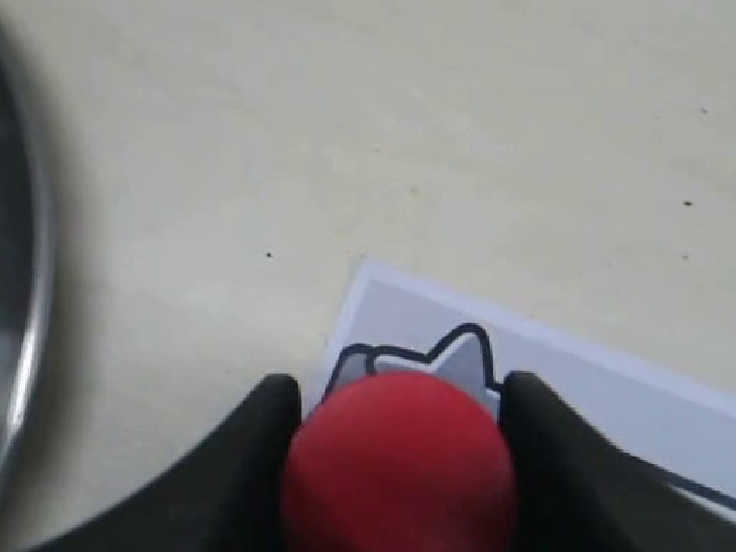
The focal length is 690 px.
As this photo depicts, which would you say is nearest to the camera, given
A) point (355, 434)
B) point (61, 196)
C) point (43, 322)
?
point (355, 434)

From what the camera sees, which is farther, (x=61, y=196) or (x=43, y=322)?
(x=61, y=196)

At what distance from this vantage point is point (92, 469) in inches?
6.09

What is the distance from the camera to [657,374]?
0.512ft

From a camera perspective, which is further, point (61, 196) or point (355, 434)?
point (61, 196)

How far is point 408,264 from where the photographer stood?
0.165m

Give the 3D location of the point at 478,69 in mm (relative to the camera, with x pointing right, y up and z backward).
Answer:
(29, 53, -179)

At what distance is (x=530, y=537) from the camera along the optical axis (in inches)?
3.85

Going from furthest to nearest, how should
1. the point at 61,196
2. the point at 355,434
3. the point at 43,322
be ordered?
the point at 61,196, the point at 43,322, the point at 355,434

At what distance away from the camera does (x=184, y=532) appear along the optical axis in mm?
68

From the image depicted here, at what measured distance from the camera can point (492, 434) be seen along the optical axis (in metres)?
0.100

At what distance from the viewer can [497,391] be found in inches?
6.14

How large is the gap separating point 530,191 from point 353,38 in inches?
2.44

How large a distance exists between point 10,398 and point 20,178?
5.0 cm

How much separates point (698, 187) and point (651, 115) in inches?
0.85

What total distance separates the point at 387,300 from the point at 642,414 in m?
0.061

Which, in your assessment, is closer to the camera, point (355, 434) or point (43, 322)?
point (355, 434)

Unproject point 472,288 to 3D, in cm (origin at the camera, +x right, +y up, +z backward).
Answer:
(2.5, -0.3, -16.3)

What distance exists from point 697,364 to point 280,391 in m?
0.100

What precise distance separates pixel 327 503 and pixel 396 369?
65 mm

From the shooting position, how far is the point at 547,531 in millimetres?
91

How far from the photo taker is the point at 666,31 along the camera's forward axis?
0.593ft

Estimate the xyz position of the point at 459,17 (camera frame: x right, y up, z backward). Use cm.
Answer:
(2.4, 6.9, -18.4)
